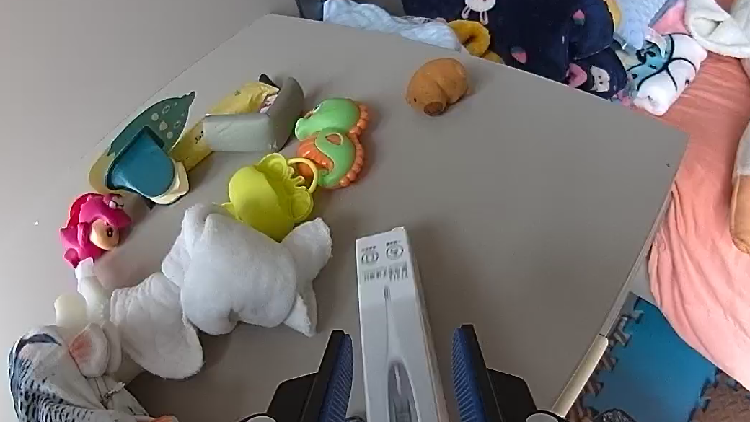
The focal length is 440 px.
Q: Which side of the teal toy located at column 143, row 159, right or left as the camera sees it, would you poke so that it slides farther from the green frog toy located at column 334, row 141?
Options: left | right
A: right
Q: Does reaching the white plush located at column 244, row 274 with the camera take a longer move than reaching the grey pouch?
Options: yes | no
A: no
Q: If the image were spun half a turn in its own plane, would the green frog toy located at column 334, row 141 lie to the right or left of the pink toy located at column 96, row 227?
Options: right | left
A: left
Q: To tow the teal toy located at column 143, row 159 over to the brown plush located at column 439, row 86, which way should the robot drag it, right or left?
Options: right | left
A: right
